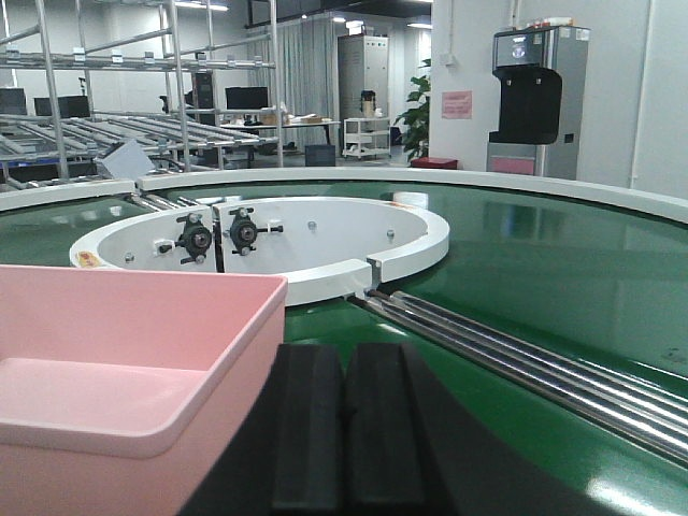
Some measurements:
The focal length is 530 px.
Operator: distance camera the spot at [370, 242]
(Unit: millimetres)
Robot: roughly 1138mm
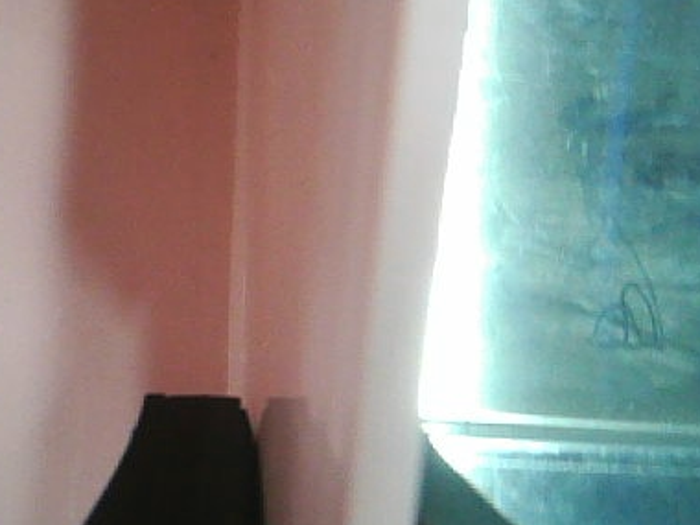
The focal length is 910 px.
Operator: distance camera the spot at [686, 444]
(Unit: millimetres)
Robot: roughly 240mm
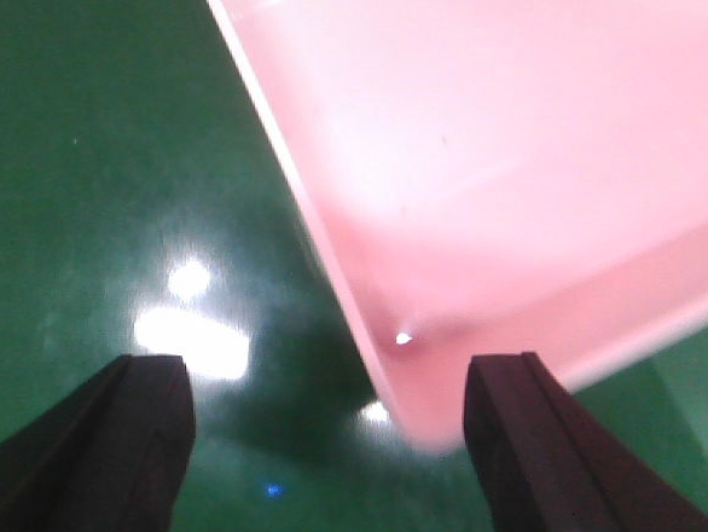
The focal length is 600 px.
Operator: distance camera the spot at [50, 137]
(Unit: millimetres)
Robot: roughly 273mm
